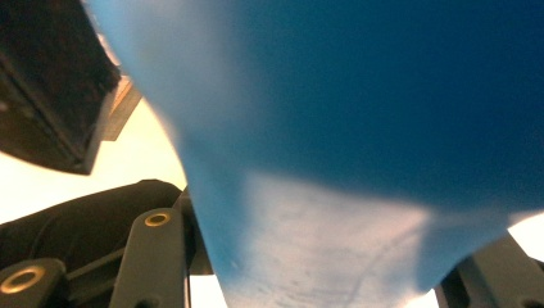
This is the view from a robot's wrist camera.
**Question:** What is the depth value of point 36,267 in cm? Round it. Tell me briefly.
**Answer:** The depth is 6 cm.

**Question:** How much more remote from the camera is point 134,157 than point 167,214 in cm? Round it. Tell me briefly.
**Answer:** Just about 109 cm.

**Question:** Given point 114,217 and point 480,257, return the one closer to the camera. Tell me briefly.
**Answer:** Closer: point 480,257

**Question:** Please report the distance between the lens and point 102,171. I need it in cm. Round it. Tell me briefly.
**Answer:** Estimated at 111 cm.

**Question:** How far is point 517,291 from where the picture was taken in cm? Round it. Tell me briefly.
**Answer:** Close to 5 cm.

